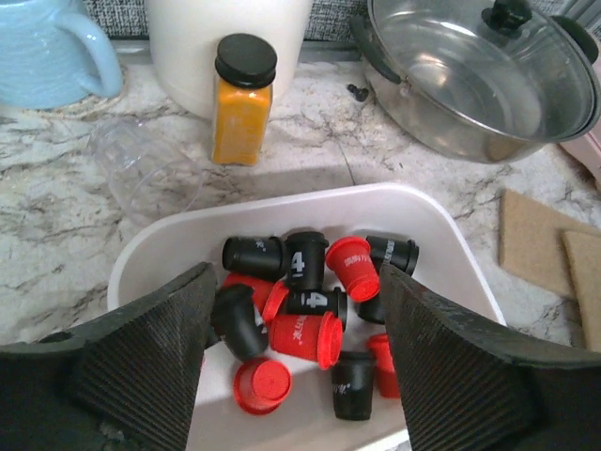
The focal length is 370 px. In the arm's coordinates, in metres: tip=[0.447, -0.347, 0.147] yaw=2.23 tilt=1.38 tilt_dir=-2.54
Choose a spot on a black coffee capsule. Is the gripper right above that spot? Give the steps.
Black coffee capsule: pixel (237, 319)
Spot straight below the gripper: (253, 323)
Gap right in the picture ≈ -0.010 m
Gap up in the picture ≈ 0.002 m
Picture right, in the arm's axes = (cos(yaw), sin(yaw)) = (cos(2.23), sin(2.23)) = (-0.612, 0.790)
Picture up, in the arm's axes = (-sin(yaw), cos(yaw)) = (-0.790, -0.612)
Move = gap right · picture right + gap up · picture up = -0.010 · (-0.612, 0.790) + 0.002 · (-0.790, -0.612) = (0.005, -0.009) m
Goal = tip + move = (0.447, -0.347) + (0.005, -0.009) = (0.452, -0.356) m
Distance to move = √(0.005² + (-0.009)²) = 0.010 m
Lined up (within 0.02 m)? 0.010 < 0.02, so yes
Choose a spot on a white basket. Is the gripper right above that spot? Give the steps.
White basket: pixel (391, 210)
Spot straight below the gripper: (253, 323)
Gap right in the picture ≈ 0.110 m
Gap up in the picture ≈ 0.101 m
Picture right, in the arm's axes = (cos(yaw), sin(yaw)) = (cos(2.23), sin(2.23)) = (-0.612, 0.790)
Picture up, in the arm's axes = (-sin(yaw), cos(yaw)) = (-0.790, -0.612)
Move = gap right · picture right + gap up · picture up = 0.110 · (-0.612, 0.790) + 0.101 · (-0.790, -0.612) = (-0.147, 0.025) m
Goal = tip + move = (0.447, -0.347) + (-0.147, 0.025) = (0.300, -0.322) m
Distance to move = √((-0.147)² + 0.025²) = 0.149 m
Lined up (within 0.02 m)? 0.149 ≥ 0.02, so no
